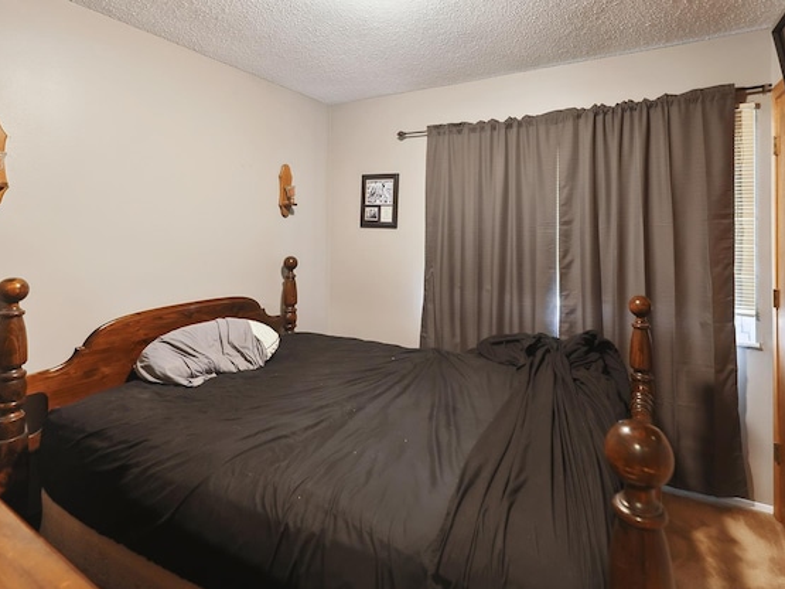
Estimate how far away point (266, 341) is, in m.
2.74
